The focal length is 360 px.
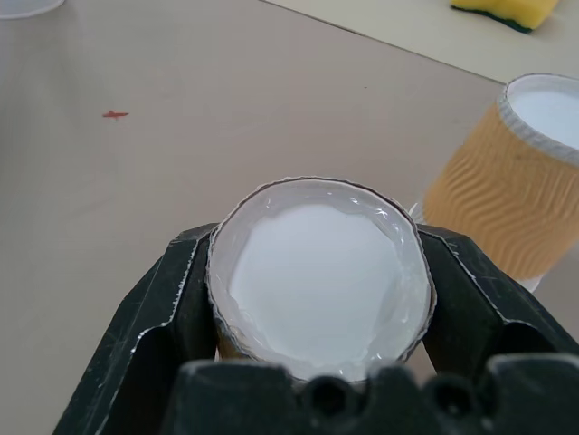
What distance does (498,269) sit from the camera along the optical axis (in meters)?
0.07

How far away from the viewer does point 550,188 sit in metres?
0.13

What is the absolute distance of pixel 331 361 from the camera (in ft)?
0.22

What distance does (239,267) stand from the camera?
0.253 ft

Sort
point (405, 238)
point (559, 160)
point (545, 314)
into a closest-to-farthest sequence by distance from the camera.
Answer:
point (545, 314), point (405, 238), point (559, 160)

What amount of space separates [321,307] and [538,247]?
123 mm

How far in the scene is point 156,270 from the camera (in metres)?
0.07

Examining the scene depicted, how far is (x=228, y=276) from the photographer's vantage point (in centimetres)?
7.5

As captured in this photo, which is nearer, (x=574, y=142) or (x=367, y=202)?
(x=367, y=202)

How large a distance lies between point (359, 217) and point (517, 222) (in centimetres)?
9.4

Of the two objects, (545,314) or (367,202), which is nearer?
(545,314)

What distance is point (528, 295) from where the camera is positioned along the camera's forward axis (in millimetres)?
62

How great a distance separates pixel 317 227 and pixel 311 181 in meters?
0.01

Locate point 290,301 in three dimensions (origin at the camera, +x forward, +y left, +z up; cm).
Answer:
(7.4, -0.1, -1.8)

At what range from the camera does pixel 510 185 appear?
0.14m

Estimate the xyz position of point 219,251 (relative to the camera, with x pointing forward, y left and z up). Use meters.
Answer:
(0.078, 0.014, -0.008)

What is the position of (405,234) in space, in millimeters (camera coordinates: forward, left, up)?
(82, -28, -4)

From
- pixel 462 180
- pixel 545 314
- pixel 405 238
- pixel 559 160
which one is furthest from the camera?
pixel 462 180

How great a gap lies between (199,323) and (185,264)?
0.01 metres

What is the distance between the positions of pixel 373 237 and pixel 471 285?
24 mm

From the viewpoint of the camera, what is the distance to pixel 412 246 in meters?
0.08

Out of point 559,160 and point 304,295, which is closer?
point 304,295

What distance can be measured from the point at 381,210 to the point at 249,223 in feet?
0.10
